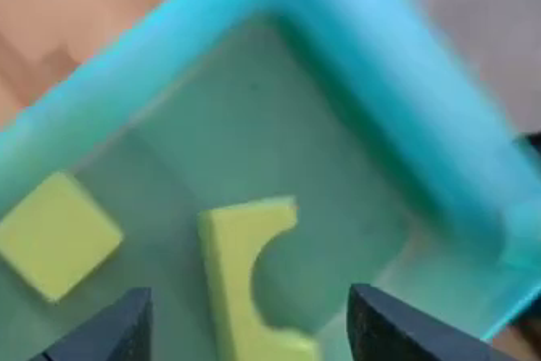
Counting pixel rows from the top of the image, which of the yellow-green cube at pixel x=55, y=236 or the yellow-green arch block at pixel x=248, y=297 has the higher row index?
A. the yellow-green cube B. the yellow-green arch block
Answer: B.
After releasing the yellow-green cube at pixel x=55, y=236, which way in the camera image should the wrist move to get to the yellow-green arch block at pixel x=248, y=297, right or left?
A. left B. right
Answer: B.
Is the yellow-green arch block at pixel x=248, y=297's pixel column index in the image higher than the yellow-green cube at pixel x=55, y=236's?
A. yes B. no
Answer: A.
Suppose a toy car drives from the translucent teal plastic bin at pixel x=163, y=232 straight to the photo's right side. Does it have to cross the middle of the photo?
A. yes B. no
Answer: A.
